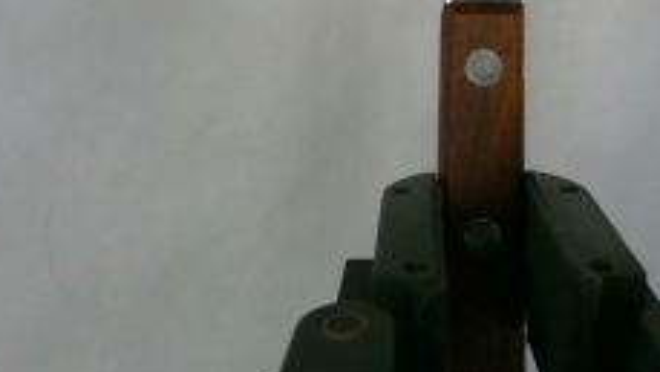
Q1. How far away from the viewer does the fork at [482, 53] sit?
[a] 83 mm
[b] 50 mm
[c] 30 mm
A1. [a] 83 mm

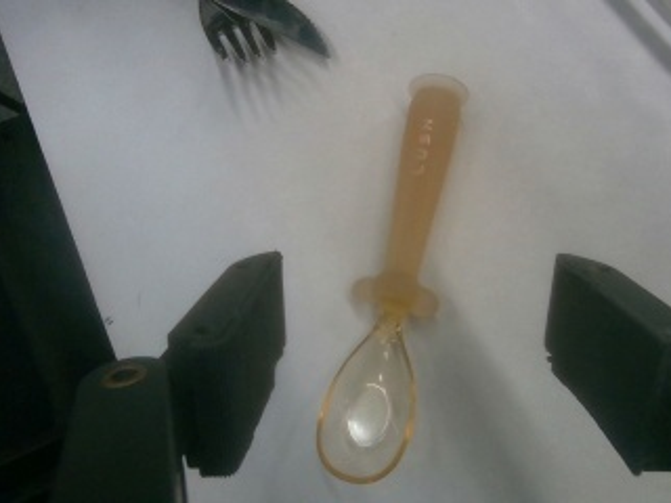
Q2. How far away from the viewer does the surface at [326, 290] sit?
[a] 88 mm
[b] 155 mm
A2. [b] 155 mm

